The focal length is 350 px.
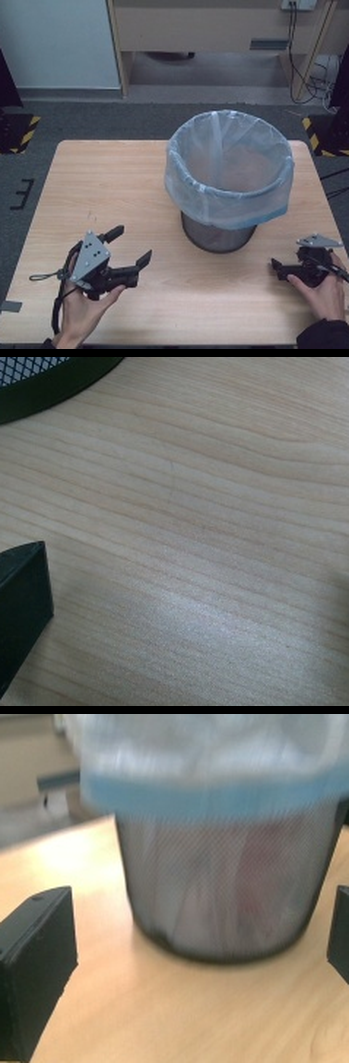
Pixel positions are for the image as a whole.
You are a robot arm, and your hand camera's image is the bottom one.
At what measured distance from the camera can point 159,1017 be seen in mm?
269

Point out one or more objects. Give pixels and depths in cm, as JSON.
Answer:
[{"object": "bin", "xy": [227, 887], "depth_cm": 26.0}]

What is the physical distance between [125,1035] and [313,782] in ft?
0.69

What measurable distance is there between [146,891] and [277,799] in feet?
0.47

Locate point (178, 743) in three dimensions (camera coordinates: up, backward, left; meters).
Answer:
(0.079, -0.188, -0.002)

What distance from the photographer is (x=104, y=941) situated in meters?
0.34

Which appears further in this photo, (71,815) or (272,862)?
(71,815)

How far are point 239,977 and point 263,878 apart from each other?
3.78 inches

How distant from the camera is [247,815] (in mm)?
204

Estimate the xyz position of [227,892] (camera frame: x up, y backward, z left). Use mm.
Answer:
(-3, -263, -40)

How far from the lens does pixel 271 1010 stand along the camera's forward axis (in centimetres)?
27.4

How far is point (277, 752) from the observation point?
0.18m

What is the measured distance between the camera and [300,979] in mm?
300

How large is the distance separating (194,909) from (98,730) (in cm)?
14.8

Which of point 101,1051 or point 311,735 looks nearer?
point 311,735

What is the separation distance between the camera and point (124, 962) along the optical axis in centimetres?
31.7

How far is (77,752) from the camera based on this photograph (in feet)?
0.75

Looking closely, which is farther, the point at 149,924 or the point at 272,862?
the point at 149,924
